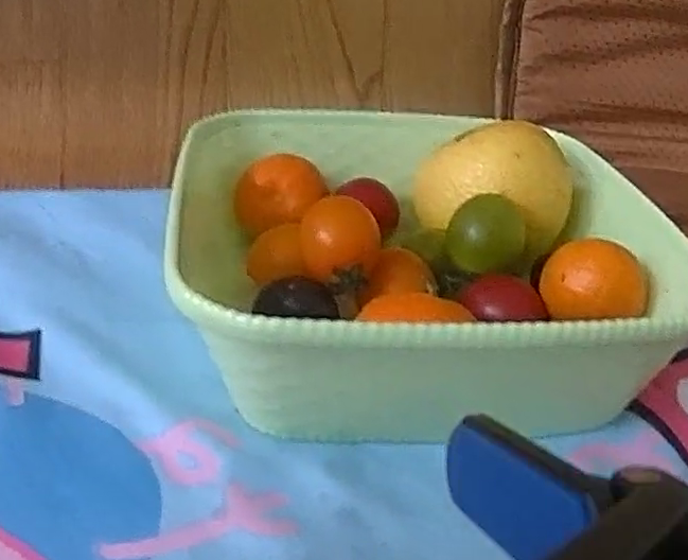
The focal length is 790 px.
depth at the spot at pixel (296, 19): 40.9 centimetres.
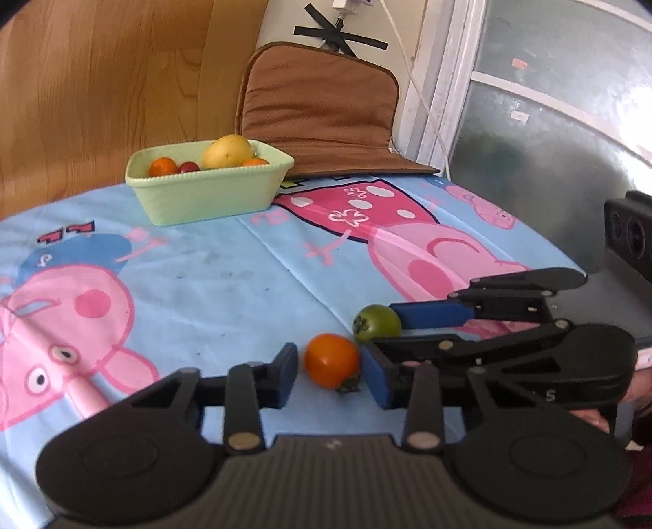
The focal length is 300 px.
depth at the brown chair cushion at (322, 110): 51.7 centimetres.
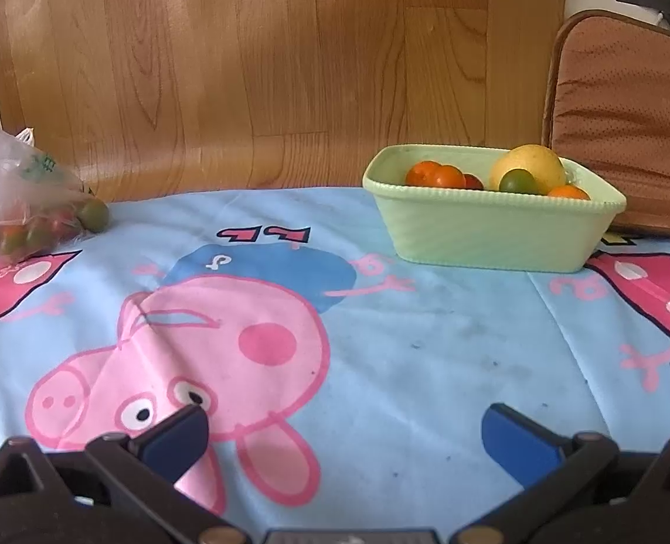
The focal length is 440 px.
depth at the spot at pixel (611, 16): 35.6 centimetres.
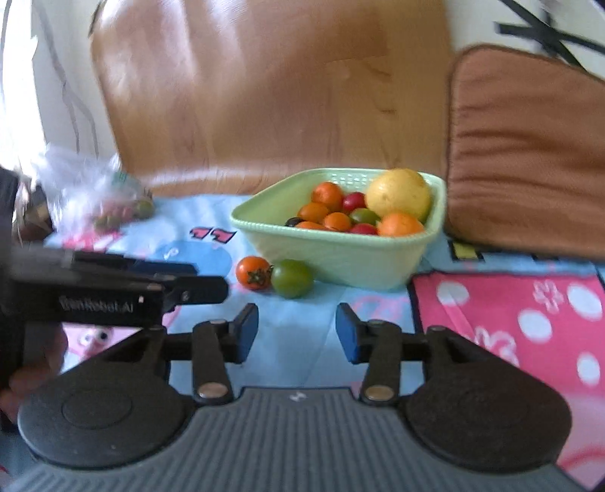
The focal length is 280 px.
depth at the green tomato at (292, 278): 20.3 centimetres.
